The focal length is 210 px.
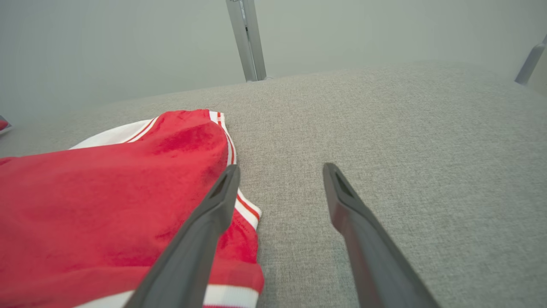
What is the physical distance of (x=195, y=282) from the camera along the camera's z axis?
6.3 cm

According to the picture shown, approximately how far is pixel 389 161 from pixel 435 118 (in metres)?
0.094

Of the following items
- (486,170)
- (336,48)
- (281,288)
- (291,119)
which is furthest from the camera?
(336,48)

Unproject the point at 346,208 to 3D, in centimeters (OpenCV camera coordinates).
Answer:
(2.8, 2.1, 8.0)

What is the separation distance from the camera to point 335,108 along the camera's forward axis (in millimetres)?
255

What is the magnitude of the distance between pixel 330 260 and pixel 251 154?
0.389 feet

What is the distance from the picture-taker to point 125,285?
0.108 metres

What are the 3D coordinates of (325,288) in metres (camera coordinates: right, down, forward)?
(0.032, 0.081, 0.124)

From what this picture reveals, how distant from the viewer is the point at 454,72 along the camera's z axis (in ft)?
0.985

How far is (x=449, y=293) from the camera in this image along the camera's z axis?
0.372 ft

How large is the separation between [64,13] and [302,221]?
2.704 ft

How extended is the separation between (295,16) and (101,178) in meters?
0.607

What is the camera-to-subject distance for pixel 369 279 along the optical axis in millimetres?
61

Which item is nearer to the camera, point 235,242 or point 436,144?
point 235,242

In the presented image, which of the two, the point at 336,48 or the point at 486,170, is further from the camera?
the point at 336,48

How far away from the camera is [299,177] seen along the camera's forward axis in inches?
7.18

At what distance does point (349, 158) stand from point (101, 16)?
747 millimetres

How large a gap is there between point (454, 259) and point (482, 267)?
16 mm

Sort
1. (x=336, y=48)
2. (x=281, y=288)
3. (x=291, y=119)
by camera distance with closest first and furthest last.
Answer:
(x=281, y=288), (x=291, y=119), (x=336, y=48)

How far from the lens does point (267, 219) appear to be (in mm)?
159

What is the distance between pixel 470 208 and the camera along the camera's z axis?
0.475ft

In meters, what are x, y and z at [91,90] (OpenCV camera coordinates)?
(-0.607, -0.210, 0.683)
